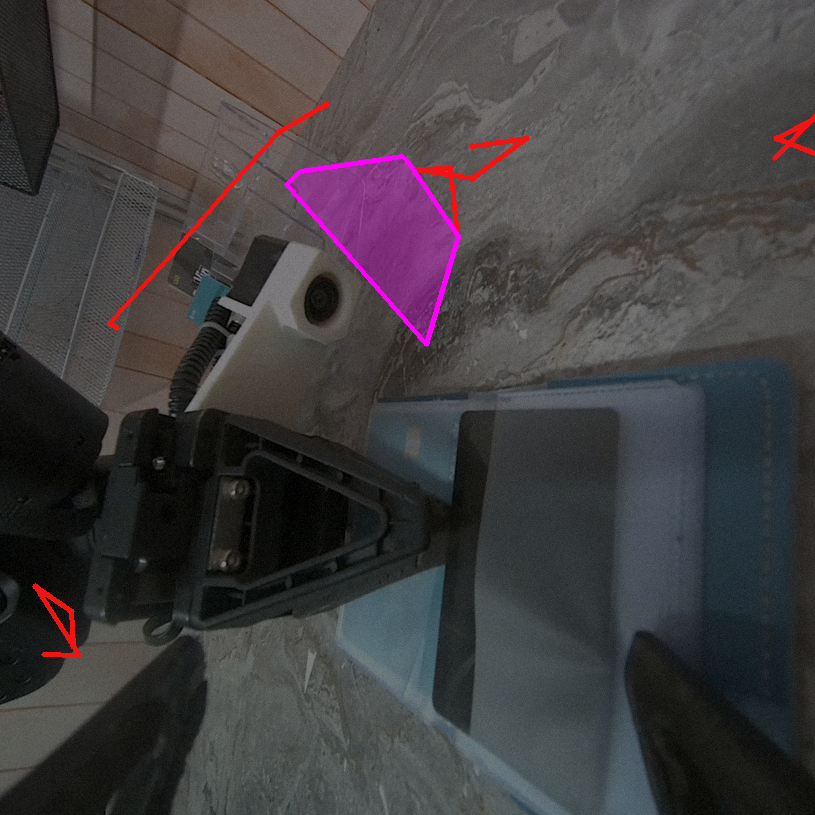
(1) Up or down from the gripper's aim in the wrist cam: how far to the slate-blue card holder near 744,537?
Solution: 1.1 inches up.
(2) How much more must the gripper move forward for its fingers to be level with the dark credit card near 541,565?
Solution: 0.9 inches.
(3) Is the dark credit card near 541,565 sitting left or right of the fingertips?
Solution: Right.
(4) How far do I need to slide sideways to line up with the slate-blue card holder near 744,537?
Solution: 2.5 inches right.
